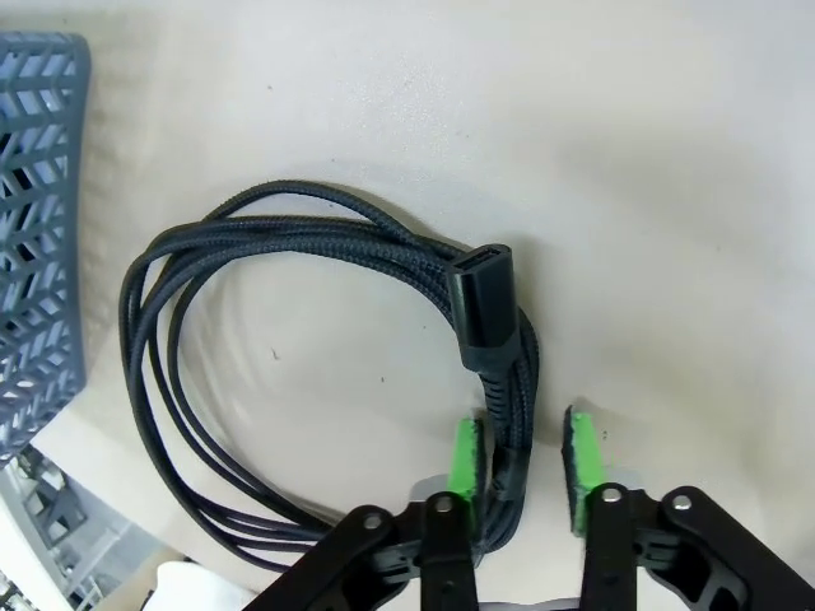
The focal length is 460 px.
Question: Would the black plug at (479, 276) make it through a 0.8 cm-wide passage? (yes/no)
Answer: No.

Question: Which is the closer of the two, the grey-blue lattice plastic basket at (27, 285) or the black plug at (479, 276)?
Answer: The black plug.

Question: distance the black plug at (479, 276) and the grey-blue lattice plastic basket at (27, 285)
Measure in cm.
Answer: 19.8 cm.

